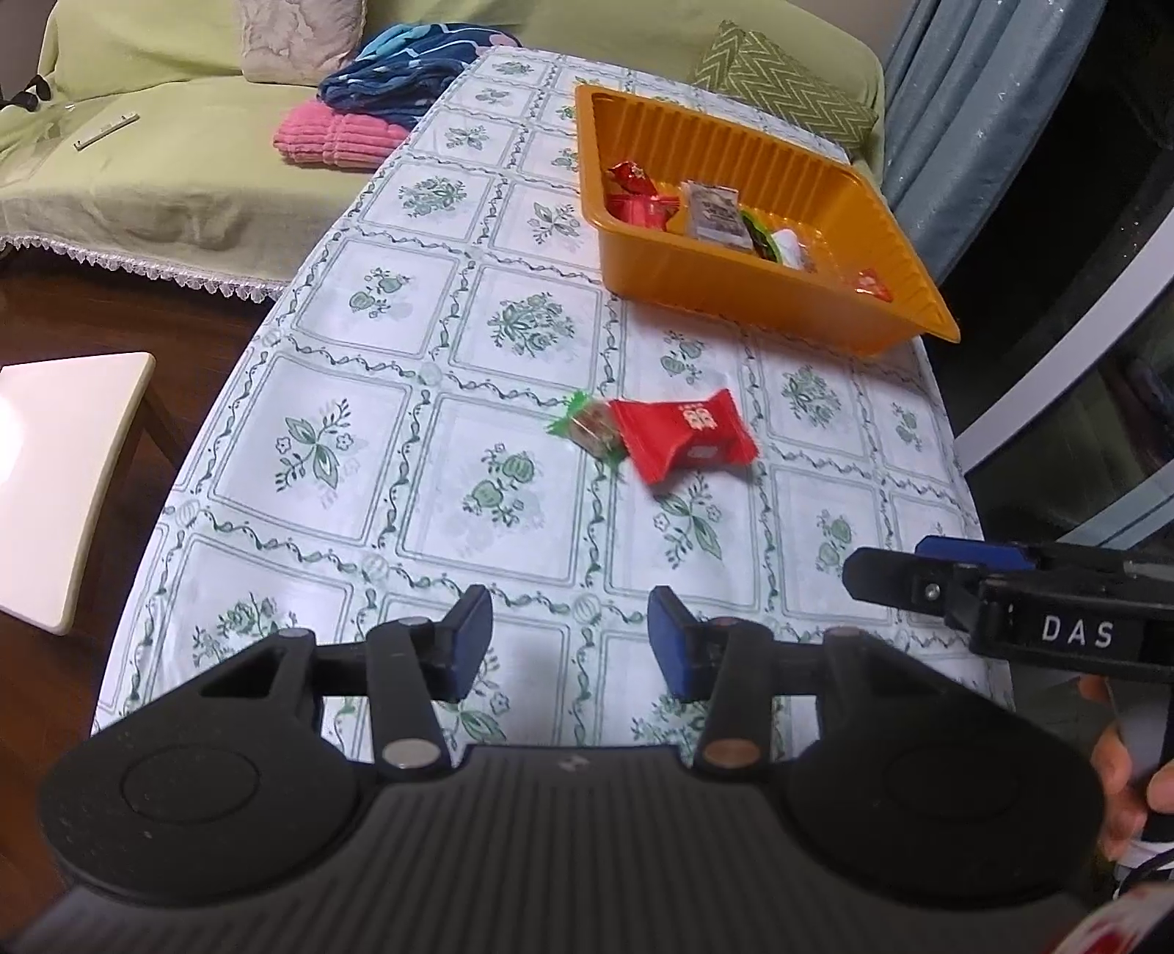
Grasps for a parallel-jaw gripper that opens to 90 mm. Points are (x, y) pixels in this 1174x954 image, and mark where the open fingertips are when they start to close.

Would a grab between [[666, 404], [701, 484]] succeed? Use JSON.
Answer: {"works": true}

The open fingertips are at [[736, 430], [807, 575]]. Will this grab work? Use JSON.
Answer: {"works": false, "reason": "finger_hits_object"}

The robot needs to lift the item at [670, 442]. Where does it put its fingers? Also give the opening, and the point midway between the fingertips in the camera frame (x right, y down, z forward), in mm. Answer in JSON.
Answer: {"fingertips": [[646, 382], [696, 513]], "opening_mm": 75, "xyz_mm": [48, -10, 264]}

